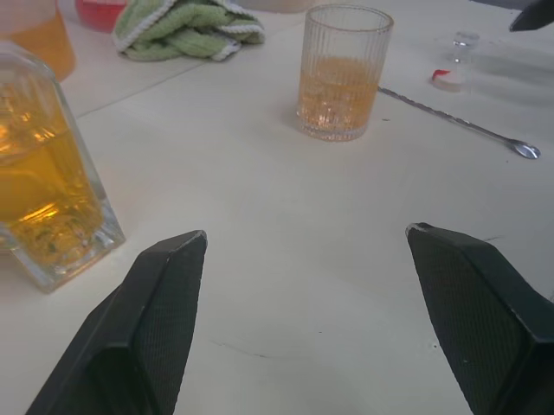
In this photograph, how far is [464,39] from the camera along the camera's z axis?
0.42m

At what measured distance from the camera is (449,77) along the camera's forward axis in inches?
15.08

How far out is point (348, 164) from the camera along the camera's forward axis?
28.5 centimetres

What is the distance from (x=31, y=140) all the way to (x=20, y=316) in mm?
97

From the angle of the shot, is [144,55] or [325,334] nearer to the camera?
[325,334]

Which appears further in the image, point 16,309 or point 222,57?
point 222,57

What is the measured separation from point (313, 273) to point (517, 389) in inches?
5.76

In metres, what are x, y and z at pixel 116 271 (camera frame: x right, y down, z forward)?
(-0.096, 0.040, 0.203)

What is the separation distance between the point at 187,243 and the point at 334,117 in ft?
0.75

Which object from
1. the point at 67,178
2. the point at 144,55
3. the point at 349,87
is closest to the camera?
the point at 67,178

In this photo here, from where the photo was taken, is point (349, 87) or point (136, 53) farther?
point (136, 53)

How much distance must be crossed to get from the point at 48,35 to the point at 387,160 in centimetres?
35.2

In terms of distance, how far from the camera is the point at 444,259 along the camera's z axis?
3.18 inches

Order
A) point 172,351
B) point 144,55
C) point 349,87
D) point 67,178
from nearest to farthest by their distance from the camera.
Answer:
point 172,351
point 67,178
point 349,87
point 144,55

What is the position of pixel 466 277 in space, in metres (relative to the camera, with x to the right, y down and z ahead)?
(0.040, 0.015, 0.072)

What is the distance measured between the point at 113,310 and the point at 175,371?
22mm

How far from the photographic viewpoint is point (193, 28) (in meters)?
0.41

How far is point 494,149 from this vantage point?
30.2 cm

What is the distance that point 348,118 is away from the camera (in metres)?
0.29

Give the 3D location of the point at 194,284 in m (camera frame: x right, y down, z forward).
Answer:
(-0.022, 0.021, 0.090)

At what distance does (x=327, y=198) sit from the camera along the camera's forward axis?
0.25 m

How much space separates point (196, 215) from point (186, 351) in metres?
0.16

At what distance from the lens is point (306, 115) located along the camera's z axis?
0.30m
